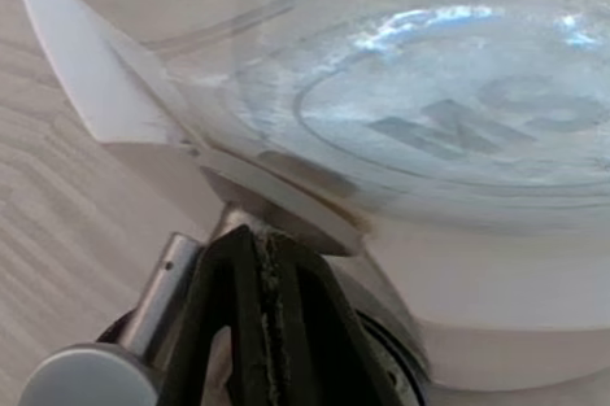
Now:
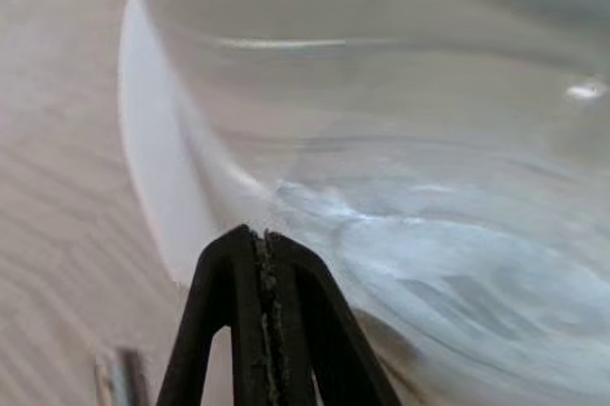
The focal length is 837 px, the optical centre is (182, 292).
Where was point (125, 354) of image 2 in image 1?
[122, 220]
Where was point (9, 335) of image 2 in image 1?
[8, 214]
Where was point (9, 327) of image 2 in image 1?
[6, 207]
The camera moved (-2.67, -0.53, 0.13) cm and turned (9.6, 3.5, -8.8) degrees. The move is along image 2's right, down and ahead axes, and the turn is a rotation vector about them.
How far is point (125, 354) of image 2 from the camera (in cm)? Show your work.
Match in image 1: (122, 220)
Lens distortion: small
Corrected for the turn = (122, 220) rotated by (-9.6, -3.5, 8.8) degrees = (72, 348)
Shift in x = 72 − 125 = -53 px
Pixels from centre = 72 − 182 = -110 px
Depth = (focal length × move right − pixels from centre × move ahead) / shift = (837 × (-2.67) − (-110) × 0.13) / (-53) = (-2234.79 − (-14.3)) / (-53) = -2220.49 / (-53) = 41.9 cm
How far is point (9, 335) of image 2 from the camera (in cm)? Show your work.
Match in image 1: (8, 214)
Lens distortion: small
Corrected for the turn = (8, 214) rotated by (-9.6, -3.5, 8.8) degrees = (-42, 324)
Shift in x = -42 − 9 = -51 px
Pixels from centre = -42 − 182 = -224 px
Depth = (focal length × move right − pixels from centre × move ahead) / shift = (837 × (-2.67) − (-224) × 0.13) / (-51) = (-2234.79 − (-29.12)) / (-51) = -2205.67 / (-51) = 43.2 cm
